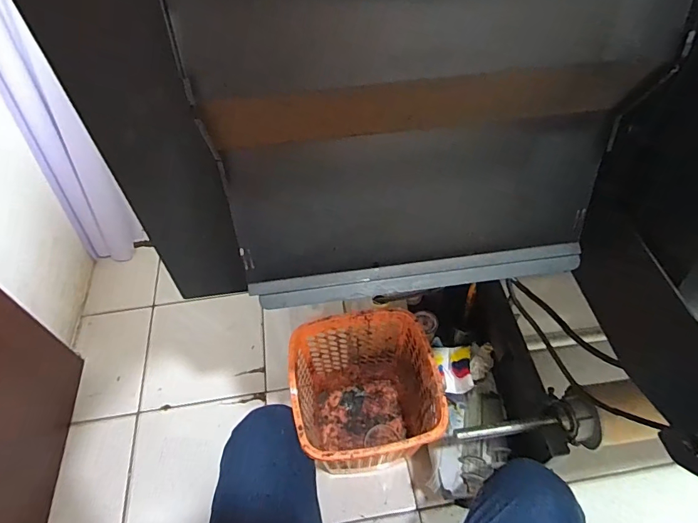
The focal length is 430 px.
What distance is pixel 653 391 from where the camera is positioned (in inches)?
16.97

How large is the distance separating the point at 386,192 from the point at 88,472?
96.9 centimetres

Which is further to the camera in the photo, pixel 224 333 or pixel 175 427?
pixel 224 333

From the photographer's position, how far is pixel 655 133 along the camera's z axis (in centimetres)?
39.7

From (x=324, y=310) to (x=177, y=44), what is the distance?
2.075 feet

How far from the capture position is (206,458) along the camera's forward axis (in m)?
0.978

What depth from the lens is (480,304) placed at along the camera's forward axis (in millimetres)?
834

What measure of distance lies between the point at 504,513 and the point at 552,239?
373 millimetres

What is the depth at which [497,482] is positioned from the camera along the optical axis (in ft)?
2.052

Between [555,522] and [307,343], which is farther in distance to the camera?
[307,343]

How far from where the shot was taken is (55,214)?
3.800ft

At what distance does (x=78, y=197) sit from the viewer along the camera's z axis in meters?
1.205

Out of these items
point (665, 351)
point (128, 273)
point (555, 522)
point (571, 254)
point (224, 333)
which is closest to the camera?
point (665, 351)

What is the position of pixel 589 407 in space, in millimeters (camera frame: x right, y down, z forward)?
(364, 222, 654)

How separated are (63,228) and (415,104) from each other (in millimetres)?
1205

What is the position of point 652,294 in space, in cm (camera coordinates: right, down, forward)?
(28.8, 3.1, 41.0)

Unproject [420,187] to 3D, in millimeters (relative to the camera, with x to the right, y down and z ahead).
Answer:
(69, -72, 419)

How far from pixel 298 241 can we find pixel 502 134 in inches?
8.57

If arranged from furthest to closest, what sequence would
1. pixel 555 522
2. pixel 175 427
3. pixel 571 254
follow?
pixel 175 427, pixel 555 522, pixel 571 254

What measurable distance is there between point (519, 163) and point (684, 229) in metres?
0.154

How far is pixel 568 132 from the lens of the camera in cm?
39.5

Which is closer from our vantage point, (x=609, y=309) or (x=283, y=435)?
(x=609, y=309)

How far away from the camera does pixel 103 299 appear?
1252mm
